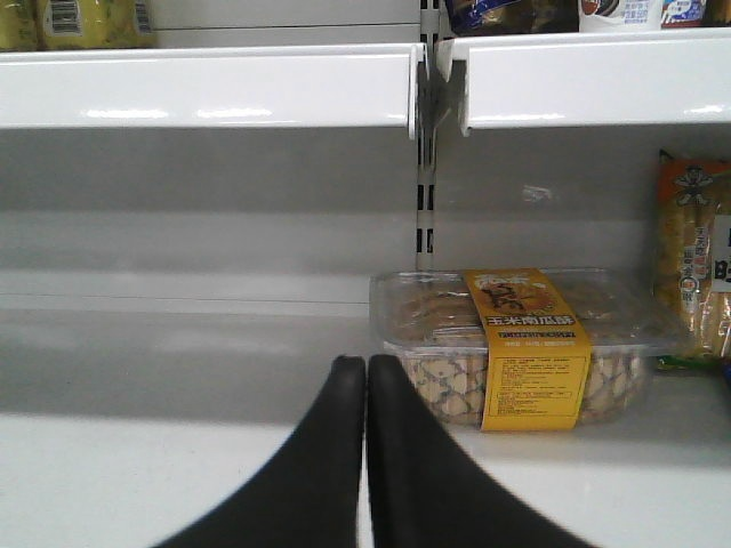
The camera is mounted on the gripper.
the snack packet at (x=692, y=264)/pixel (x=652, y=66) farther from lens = the snack packet at (x=692, y=264)
